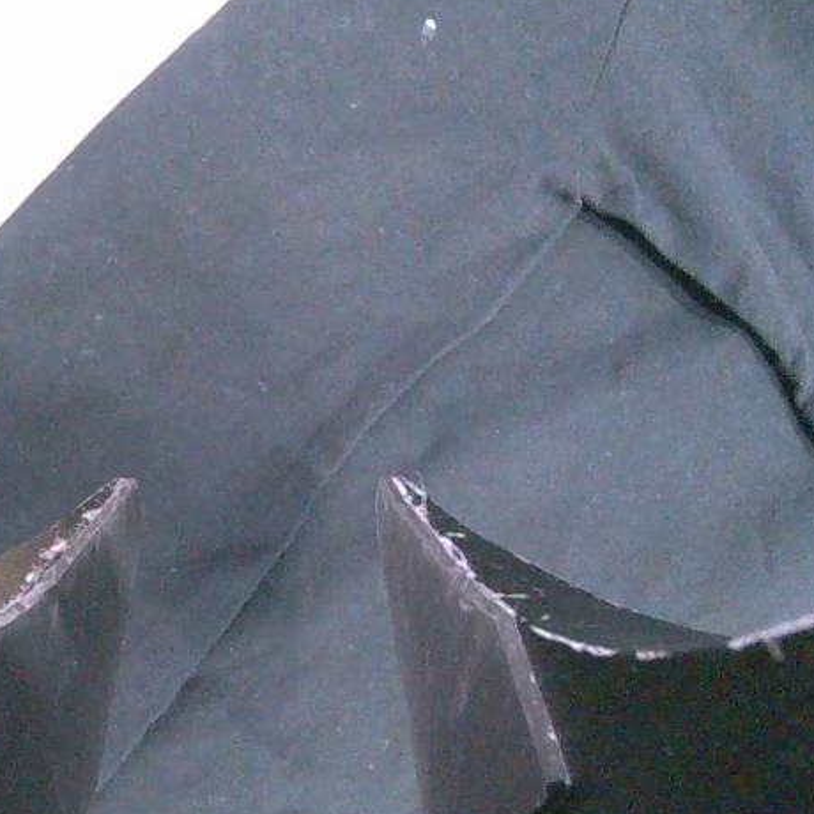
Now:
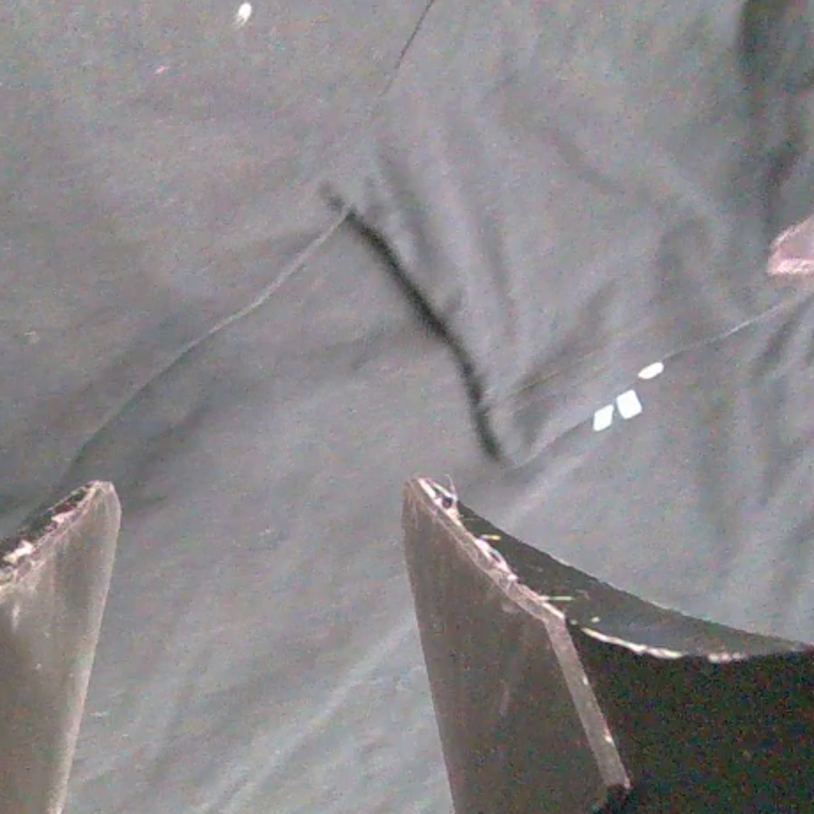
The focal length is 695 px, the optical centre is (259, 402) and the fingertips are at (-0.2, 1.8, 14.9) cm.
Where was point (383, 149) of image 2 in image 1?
[612, 124]
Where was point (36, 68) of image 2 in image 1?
[236, 134]
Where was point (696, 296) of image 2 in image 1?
out of view
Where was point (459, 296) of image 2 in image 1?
[742, 271]
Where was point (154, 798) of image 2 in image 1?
out of view
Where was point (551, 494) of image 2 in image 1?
out of view
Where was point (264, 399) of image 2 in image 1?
[512, 420]
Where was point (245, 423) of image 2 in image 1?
[494, 449]
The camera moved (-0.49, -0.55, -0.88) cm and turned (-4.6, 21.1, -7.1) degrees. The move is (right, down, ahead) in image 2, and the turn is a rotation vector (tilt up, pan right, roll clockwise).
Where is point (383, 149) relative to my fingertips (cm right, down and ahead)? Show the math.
In image 1: (612, 124)
Lens distortion: small
Without the rotation = (612, 124) rotated by (4.6, -21.1, 7.1) degrees = (367, 120)
Shift in y = 120 - 149 = -29 px
Pixels from centre = 120 - 402 = -282 px
Depth = (focal length × move down - pixels from centre × move ahead) / shift = (695 × (-0.55) - (-282) × (-0.88)) / (-29) = (-382.25 - 248.16) / (-29) = -630.41 / (-29) = 21.7 cm
Right of the camera = (x - centre x) × depth / focal length = (383 - 259) × 21.7 / 695 = 3.9 cm
Down from the camera = (y - centre y) × depth / focal length = (149 - 402) × 21.7 / 695 = -7.9 cm
Offset = (right, down, depth) - fingertips = (3.9, -7.9, 21.7) - (-0.2, 1.8, 14.9) = (4.1, -9.7, 6.8) cm
Between the fingers? no
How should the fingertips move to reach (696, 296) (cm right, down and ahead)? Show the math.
In image 1: out of view, so can't triangulate
Depth ≈ 29.9 cm
Right of the camera ≈ 19.1 cm
Down from the camera ≈ -4.6 cm
Offset = (right, down, depth) - fingertips = (19.1, -4.6, 29.9) - (-0.2, 1.8, 14.9) = (19.3, -6.4, 15.0) cm
Between the fingers? no
